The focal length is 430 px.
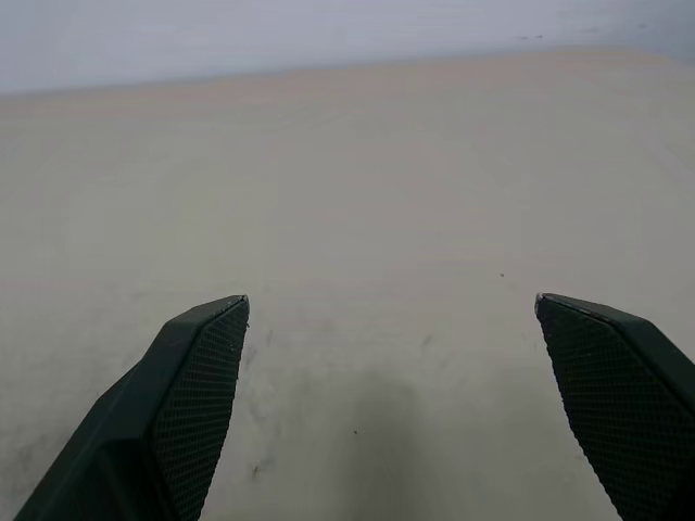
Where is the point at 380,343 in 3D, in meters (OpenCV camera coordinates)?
(0.014, 0.033, 0.176)

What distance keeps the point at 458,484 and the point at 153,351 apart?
97mm

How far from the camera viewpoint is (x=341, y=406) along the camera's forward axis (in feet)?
0.51

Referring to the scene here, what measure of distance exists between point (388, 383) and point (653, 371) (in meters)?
0.10

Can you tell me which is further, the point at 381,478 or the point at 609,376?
the point at 381,478

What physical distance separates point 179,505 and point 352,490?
7.6cm

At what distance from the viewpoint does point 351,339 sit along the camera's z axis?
180 mm

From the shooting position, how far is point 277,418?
15.2cm

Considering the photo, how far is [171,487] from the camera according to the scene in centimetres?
6.2

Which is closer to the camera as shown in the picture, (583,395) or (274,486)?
(583,395)

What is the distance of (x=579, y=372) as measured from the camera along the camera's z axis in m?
0.09

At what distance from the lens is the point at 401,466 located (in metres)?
0.13

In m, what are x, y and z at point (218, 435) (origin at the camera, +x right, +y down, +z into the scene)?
(-0.024, 0.033, 0.082)

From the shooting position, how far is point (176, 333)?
75 mm

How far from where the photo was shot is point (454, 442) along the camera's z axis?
135 mm

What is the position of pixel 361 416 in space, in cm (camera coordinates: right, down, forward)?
(0.5, 5.3, 15.0)

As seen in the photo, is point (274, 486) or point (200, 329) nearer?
point (200, 329)

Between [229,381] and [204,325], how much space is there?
0.059ft

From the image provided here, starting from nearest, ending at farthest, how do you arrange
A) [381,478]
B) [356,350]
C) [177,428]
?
[177,428]
[381,478]
[356,350]

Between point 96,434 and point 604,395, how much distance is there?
8.3 cm

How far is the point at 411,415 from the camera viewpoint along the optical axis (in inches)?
5.77

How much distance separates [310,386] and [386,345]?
0.04m

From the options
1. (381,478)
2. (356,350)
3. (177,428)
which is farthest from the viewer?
(356,350)
